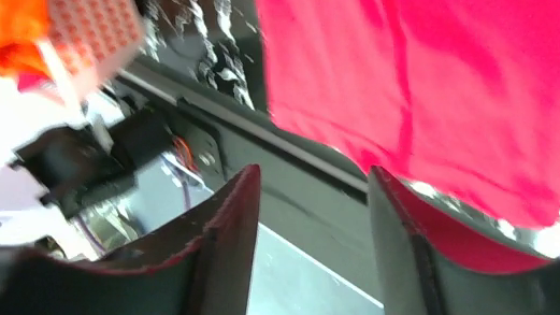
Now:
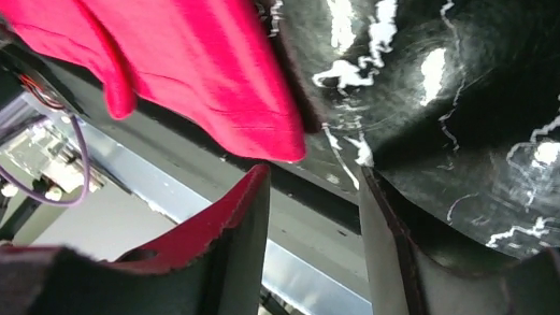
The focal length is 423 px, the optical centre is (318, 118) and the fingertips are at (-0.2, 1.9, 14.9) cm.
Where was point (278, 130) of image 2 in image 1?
[553, 207]
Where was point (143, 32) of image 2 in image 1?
[450, 131]
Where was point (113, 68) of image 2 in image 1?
[380, 152]
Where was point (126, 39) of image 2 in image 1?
[425, 134]
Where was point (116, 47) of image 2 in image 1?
[409, 139]
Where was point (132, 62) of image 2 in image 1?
[413, 150]
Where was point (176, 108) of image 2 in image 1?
[433, 184]
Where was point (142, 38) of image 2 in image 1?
[445, 135]
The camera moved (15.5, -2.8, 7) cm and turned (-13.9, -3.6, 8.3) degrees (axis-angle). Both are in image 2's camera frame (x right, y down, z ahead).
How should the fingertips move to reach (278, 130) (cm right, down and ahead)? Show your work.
Same point in image 1: (553, 207)
Lens distortion: small
Corrected for the turn = (553, 207) rotated by (13.9, 3.6, -8.3) degrees = (589, 67)
Disparity in x = 589 − 278 = 311 px
Pixels from centre = 589 − 318 = 271 px
Depth = (focal length × move right − pixels from centre × move ahead) / disparity = (423 × 15.5 − 271 × 7) / 311 = (6556.5 − 1897) / 311 = 4659.5 / 311 = 15.0 cm
Right of the camera = (x − centre x) × depth / focal length = (278 − 318) × 15.0 / 423 = -1.4 cm
Down from the camera = (y − centre y) × depth / focal length = (130 − 118) × 15.0 / 423 = 0.4 cm
From the fingertips = (right, down, depth) − fingertips = (-1.4, 0.4, 15.0) − (-0.2, 1.9, 14.9) = (-1.2, -1.5, 0.1) cm
Between the fingers? maybe
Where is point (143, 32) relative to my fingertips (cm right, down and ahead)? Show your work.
Same point in image 1: (450, 131)
Lens distortion: small
Corrected for the turn = (450, 131) rotated by (13.9, 3.6, -8.3) degrees = (477, 4)
Disparity in x = 477 − 143 = 334 px
Pixels from centre = 477 − 318 = 159 px
Depth = (focal length × move right − pixels from centre × move ahead) / disparity = (423 × 15.5 − 159 × 7) / 334 = (6556.5 − 1113) / 334 = 5443.5 / 334 = 16.3 cm
Right of the camera = (x − centre x) × depth / focal length = (143 − 318) × 16.3 / 423 = -6.7 cm
Down from the camera = (y − centre y) × depth / focal length = (32 − 118) × 16.3 / 423 = -3.3 cm
From the fingertips = (right, down, depth) − fingertips = (-6.7, -3.3, 16.3) − (-0.2, 1.9, 14.9) = (-6.5, -5.2, 1.4) cm
Between the fingers? no
